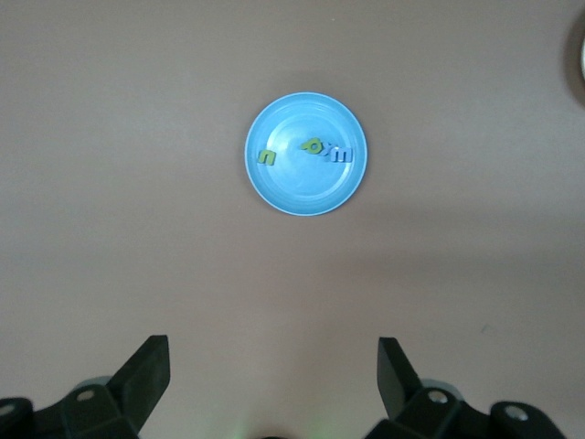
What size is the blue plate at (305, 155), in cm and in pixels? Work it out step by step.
True size ~ 19.9 cm
Edges: (306, 92), (306, 215)
Size in pixels = 215 - 92 = 123 px
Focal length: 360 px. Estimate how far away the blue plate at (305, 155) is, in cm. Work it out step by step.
Depth = focal length * true size / size in pixels = 360 * 19.9 / 123 = 58.2 cm
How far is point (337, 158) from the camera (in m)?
0.597
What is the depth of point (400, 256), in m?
0.630
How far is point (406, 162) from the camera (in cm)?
60.3
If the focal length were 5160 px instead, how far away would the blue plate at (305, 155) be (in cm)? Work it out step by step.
Depth = focal length * true size / size in pixels = 5160 * 19.9 / 123 = 834.8 cm
